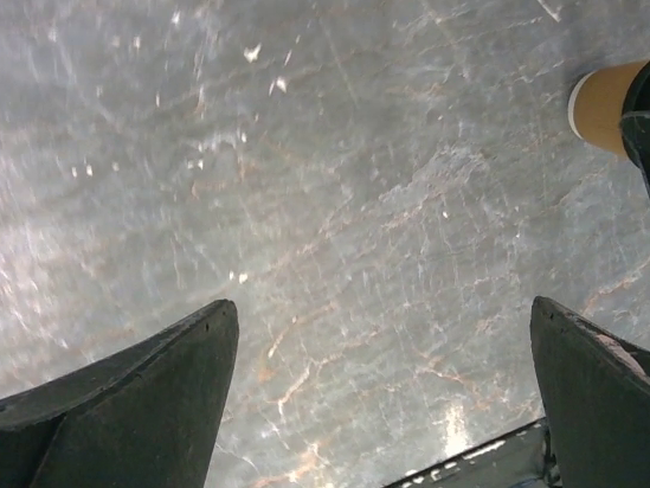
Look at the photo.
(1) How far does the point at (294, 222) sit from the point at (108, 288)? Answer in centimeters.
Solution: 12.1 centimeters
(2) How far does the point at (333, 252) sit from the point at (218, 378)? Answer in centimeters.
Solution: 24.0 centimeters
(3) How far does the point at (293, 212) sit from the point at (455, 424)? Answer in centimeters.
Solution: 24.7 centimeters
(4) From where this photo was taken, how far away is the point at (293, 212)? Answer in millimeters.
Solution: 356 millimeters
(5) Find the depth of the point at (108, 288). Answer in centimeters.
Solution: 32.6 centimeters
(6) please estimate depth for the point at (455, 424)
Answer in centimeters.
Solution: 44.7 centimeters
